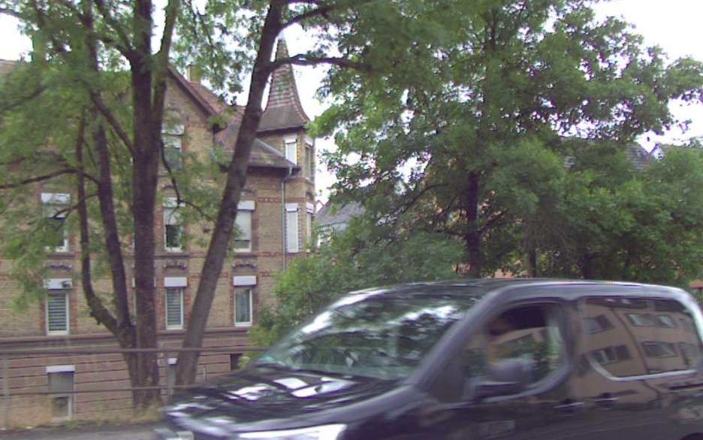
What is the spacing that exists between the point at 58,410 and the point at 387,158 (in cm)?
1111

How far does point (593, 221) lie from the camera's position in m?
17.9

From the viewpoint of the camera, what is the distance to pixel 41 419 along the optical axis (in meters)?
7.81

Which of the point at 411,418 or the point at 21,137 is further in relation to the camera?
the point at 21,137

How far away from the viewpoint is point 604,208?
15.2m

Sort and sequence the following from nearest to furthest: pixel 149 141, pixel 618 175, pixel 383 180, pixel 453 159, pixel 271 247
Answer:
1. pixel 149 141
2. pixel 453 159
3. pixel 618 175
4. pixel 383 180
5. pixel 271 247

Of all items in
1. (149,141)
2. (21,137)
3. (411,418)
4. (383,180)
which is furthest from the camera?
(383,180)

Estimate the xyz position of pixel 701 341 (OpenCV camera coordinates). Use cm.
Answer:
(256, 89, 599)

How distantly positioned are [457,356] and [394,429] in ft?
8.29

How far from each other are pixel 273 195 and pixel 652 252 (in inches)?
716

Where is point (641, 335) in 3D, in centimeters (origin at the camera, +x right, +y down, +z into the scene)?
(224, 90, 626)

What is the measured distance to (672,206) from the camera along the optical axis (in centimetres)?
1823

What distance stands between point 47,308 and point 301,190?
490 inches

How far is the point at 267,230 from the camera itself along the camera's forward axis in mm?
33248

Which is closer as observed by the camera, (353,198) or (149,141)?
(149,141)

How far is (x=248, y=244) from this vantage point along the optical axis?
32758mm

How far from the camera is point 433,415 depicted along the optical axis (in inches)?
161

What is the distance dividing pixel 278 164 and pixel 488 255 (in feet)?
47.6

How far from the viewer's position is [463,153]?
18.4 metres

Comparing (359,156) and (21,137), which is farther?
(359,156)

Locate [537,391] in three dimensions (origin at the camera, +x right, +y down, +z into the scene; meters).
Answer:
(1.11, 1.01, 4.68)

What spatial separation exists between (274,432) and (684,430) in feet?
10.7

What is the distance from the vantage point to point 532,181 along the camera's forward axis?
50.2 ft
